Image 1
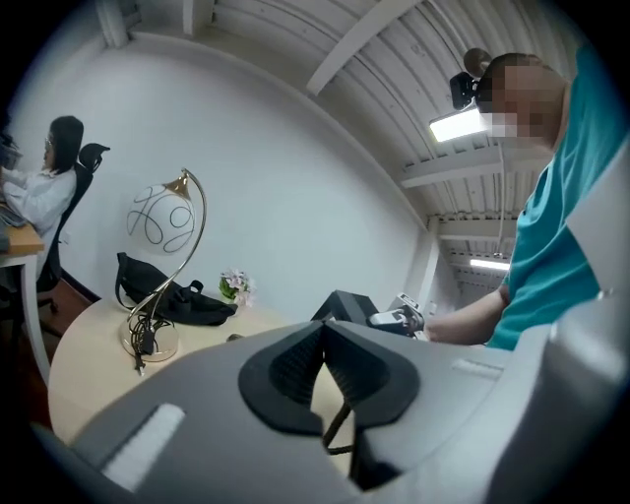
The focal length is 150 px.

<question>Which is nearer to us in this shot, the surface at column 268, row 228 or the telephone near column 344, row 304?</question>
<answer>Pretty sure it's the telephone near column 344, row 304.</answer>
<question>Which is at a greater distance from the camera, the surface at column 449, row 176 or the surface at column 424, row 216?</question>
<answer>That's the surface at column 424, row 216.</answer>
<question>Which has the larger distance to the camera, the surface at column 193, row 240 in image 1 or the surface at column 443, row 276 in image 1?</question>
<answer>Looks like the surface at column 443, row 276 in image 1.</answer>
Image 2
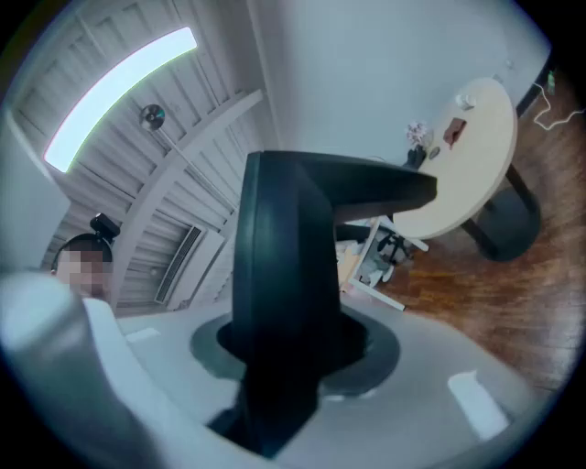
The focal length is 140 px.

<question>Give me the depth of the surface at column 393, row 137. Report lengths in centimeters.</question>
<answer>118 cm from the camera.</answer>
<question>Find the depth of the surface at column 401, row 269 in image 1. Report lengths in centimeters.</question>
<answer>Maybe 230 cm.</answer>
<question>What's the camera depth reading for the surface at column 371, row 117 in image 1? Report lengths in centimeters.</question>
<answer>Approximately 136 cm.</answer>
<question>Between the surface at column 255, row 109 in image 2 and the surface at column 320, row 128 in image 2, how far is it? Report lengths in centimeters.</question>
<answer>Looks like 106 cm.</answer>
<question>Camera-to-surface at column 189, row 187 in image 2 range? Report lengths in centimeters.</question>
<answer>I'd say 158 cm.</answer>
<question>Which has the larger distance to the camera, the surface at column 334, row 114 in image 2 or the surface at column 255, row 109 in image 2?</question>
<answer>The surface at column 255, row 109 in image 2 is more distant.</answer>
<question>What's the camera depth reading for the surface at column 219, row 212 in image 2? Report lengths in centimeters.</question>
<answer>It's roughly 237 cm from the lens.</answer>
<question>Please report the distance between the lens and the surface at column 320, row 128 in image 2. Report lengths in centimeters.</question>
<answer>Looks like 162 cm.</answer>
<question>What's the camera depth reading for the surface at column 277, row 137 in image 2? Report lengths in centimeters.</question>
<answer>Approximately 207 cm.</answer>
